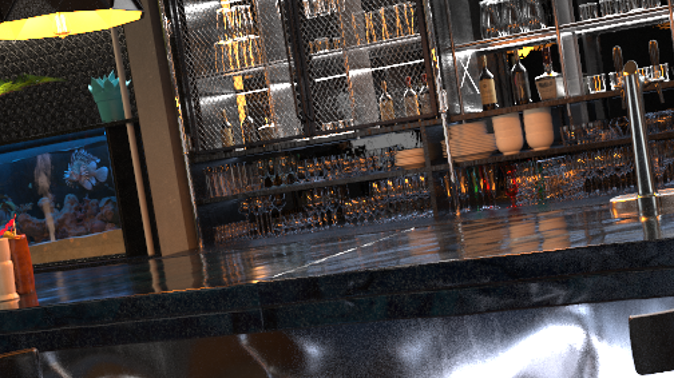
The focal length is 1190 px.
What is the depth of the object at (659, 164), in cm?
580.7
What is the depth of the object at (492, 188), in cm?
619.0
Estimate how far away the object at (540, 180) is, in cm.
624.7
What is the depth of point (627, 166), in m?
6.097
